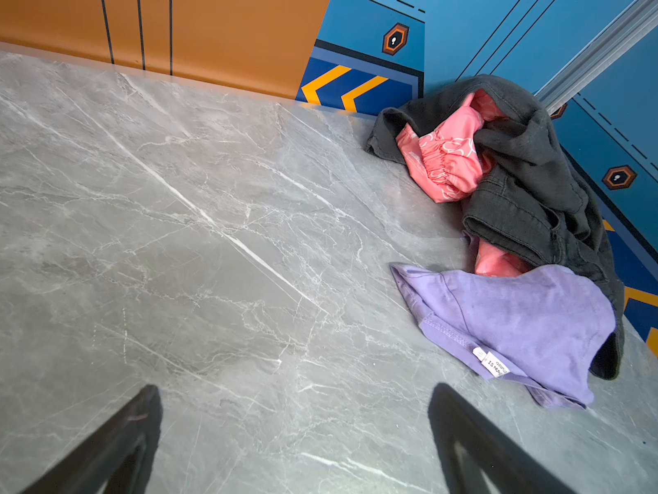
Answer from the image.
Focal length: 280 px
Q1. Would the pink garment located at x=441, y=157 need to move right to be level horizontally with the gripper, the gripper staying put?
a: No
b: Yes
A1. a: No

Q2. In the image, is the lavender cloth located at x=539, y=318 up or down from the pink garment located at x=441, y=157?
a: down
b: up
A2. a: down

Q3. If you had to move the lavender cloth located at x=539, y=318 by hand to line it up with the gripper, which sideways direction in the image would you move it?
a: right
b: left
A3. b: left

